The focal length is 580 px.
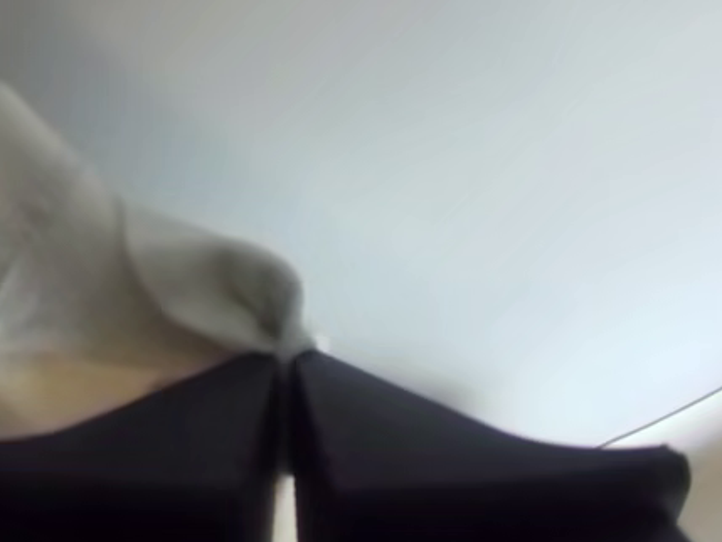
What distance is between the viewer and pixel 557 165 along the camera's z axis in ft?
1.603

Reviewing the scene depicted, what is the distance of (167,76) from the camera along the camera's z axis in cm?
37.5

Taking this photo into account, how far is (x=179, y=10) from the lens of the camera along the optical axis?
1.103 feet

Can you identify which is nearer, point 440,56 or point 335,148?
point 440,56

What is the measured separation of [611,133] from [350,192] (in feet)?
0.773

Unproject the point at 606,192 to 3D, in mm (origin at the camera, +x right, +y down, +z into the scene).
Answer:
(239, -70, 524)

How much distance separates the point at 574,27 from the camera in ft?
1.240

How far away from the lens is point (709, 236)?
1.963 feet

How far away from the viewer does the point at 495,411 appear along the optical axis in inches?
35.68

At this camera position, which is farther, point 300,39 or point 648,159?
point 648,159

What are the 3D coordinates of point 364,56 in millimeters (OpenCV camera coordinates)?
(5, -147, 383)

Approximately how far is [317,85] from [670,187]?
14.75 inches

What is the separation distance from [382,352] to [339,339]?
67 millimetres

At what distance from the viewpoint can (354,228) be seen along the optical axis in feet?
1.728

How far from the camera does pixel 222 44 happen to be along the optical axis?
0.361 metres

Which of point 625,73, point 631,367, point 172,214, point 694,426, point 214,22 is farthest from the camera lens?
point 694,426

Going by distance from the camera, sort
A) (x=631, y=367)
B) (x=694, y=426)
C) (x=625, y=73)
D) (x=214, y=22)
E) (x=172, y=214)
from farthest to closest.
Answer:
(x=694, y=426)
(x=631, y=367)
(x=172, y=214)
(x=625, y=73)
(x=214, y=22)

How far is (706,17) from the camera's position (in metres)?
0.375

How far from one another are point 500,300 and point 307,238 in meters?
0.248

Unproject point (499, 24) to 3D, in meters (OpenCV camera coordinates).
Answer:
(0.100, -0.168, 0.372)

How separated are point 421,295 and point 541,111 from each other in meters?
0.252

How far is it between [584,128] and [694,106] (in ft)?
0.378

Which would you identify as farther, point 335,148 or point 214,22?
point 335,148
